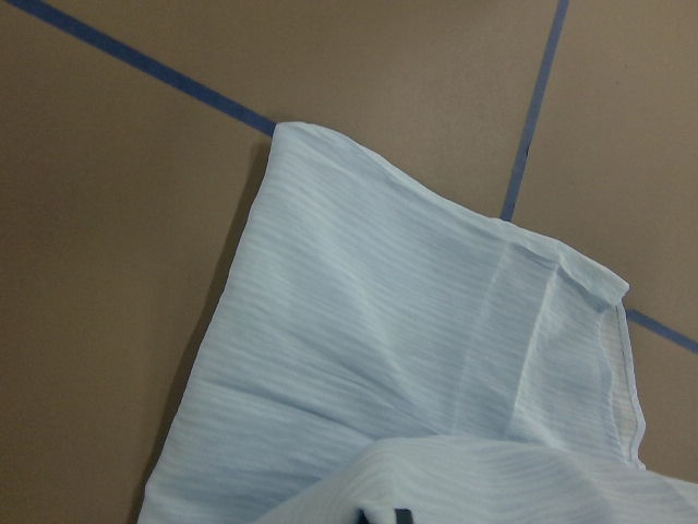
### How much distance separates the camera from the surface at (545, 48)?
Around 0.414 m.

### quick q: the surface at (674, 333) farther from cam than the surface at (178, 23)?
yes

### what depth is the surface at (354, 242) at
The camera is 0.331 m from the surface at (354, 242).

